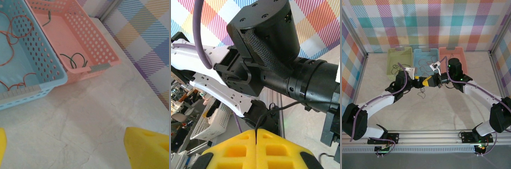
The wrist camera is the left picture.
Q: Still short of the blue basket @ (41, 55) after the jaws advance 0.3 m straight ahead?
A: no
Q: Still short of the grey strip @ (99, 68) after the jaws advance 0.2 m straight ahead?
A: yes
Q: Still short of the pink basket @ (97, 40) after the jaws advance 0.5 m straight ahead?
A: no
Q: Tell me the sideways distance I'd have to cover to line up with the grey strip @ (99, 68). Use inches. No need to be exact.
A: right by 3 in
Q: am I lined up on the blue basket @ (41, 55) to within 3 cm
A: no
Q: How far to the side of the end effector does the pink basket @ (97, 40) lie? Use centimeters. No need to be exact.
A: right by 11 cm
